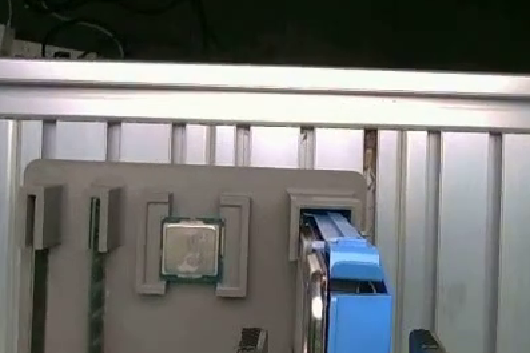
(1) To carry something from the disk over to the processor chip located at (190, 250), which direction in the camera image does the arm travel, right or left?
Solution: Left.
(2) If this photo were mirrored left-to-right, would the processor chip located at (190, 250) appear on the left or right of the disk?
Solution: Right.
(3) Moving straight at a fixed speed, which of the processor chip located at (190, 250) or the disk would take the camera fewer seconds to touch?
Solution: The disk.
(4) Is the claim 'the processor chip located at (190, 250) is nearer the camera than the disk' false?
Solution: Yes.
